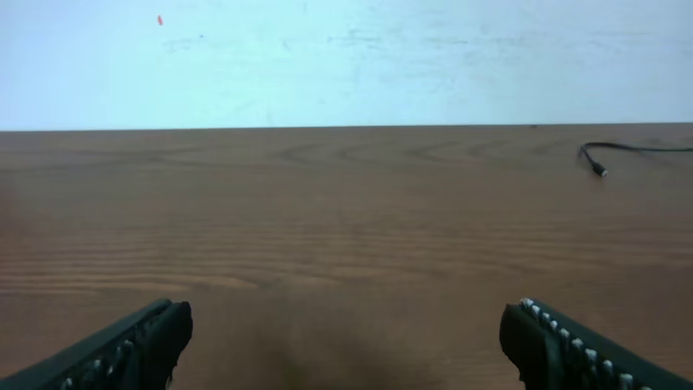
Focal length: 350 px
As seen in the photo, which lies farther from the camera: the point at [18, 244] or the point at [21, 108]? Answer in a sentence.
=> For the point at [18, 244] versus the point at [21, 108], the deeper object is the point at [21, 108].
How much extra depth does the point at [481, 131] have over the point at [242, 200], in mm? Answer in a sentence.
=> Depth-wise, the point at [481, 131] exceeds the point at [242, 200] by 187 mm.
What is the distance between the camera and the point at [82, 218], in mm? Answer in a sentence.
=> From the viewpoint of this photo, the point at [82, 218] is 390 mm away.
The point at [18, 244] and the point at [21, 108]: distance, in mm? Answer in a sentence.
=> A straight line from the point at [18, 244] to the point at [21, 108] would be 322 mm long.
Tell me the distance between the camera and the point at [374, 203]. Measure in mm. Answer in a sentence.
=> Seen from the camera, the point at [374, 203] lies at a depth of 428 mm.
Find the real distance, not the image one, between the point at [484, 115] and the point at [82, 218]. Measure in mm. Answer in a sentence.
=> The point at [484, 115] and the point at [82, 218] are 609 mm apart.
